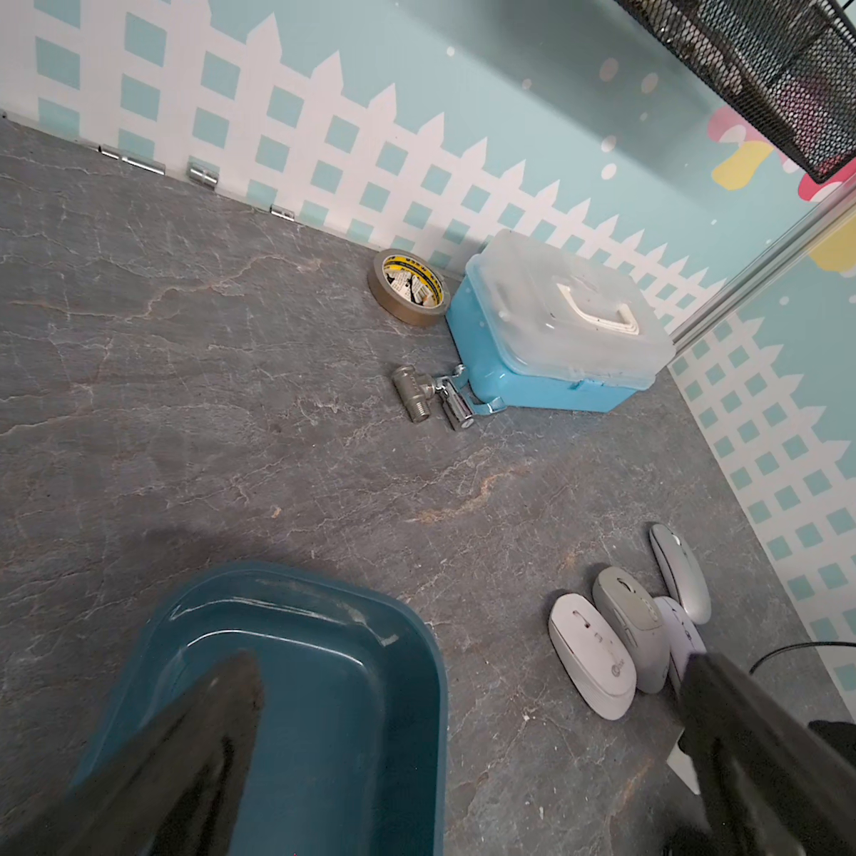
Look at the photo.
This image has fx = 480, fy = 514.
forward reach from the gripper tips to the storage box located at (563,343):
414 millimetres
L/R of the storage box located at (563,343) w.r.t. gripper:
Right
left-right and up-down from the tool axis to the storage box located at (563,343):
Right: 105 millimetres / down: 75 millimetres
